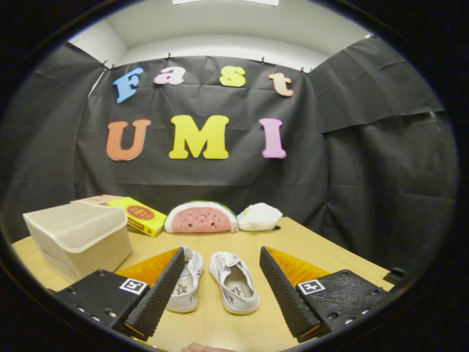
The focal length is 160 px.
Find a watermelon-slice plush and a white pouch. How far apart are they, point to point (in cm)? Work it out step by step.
Watermelon-slice plush: pixel (201, 218), depth ≈ 58.0 cm
White pouch: pixel (259, 217), depth ≈ 60.9 cm
Difference in the image plane ≈ 23.0 cm
Depth difference = 60.9 - 58.0 = 2.9 cm
Total distance = √(difference in the image plane² + depth difference²) = √(23.0² + 2.9²) = 23.2 cm
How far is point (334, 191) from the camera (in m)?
0.863
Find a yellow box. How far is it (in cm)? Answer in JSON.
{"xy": [138, 215], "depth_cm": 55.3}
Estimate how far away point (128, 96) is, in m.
0.826
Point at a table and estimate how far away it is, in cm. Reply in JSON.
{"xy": [330, 253], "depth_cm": 36.5}
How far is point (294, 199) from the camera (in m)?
0.945
